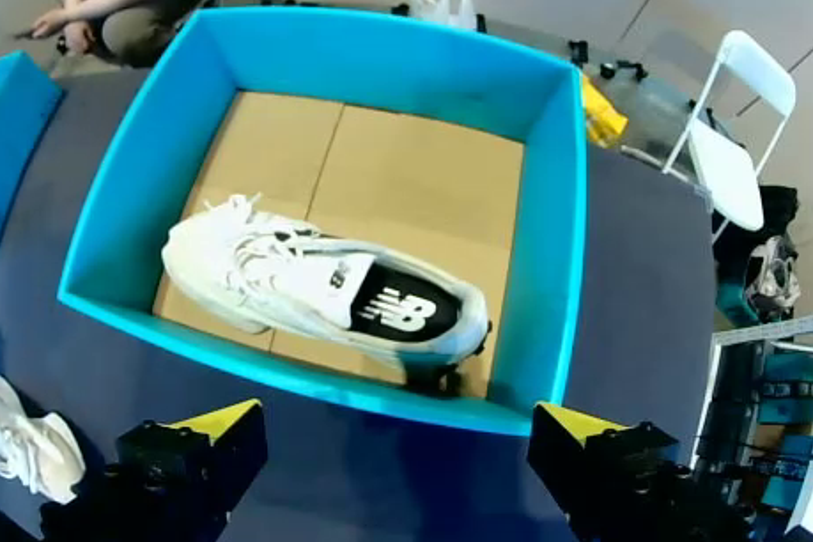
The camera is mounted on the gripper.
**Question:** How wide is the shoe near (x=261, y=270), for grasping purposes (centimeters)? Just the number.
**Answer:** 7.0

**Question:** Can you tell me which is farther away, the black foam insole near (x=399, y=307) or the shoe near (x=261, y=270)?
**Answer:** black foam insole

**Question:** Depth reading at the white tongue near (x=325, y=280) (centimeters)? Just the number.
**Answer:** 24.3

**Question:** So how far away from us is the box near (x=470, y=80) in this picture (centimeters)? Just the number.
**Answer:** 32.1

